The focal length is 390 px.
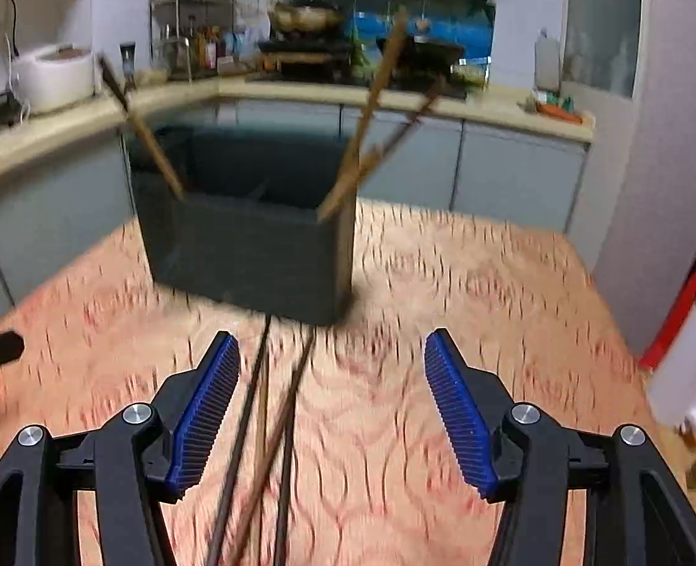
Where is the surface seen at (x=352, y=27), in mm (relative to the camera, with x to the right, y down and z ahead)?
(27, -1076, 1387)

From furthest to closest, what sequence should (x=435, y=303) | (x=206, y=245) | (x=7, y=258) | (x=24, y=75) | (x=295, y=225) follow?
(x=24, y=75) → (x=7, y=258) → (x=435, y=303) → (x=206, y=245) → (x=295, y=225)

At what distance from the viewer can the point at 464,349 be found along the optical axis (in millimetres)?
342

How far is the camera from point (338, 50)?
1198mm

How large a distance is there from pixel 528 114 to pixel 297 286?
99.6cm

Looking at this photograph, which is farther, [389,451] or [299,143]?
[299,143]

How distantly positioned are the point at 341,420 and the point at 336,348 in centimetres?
7.7

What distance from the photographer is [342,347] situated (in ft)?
1.111

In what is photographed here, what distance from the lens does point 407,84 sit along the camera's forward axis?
1.159m

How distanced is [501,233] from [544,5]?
1304 millimetres

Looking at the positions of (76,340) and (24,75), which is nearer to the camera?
(76,340)

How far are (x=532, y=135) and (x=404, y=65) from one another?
0.502m

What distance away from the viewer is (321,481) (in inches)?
9.10

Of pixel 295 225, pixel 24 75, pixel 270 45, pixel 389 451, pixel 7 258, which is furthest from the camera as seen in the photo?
pixel 270 45

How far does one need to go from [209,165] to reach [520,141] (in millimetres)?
949

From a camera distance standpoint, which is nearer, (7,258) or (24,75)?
(7,258)

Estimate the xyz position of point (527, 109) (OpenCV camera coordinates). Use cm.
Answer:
(56.8, -52.6, 103.0)

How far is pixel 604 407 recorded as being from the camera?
0.276 metres

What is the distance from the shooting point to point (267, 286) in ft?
1.118

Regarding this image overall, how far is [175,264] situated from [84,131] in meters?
0.610

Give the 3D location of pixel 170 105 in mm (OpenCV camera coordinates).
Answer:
(-506, -495, 933)

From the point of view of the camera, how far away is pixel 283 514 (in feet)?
0.676

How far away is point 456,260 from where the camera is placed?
467 mm
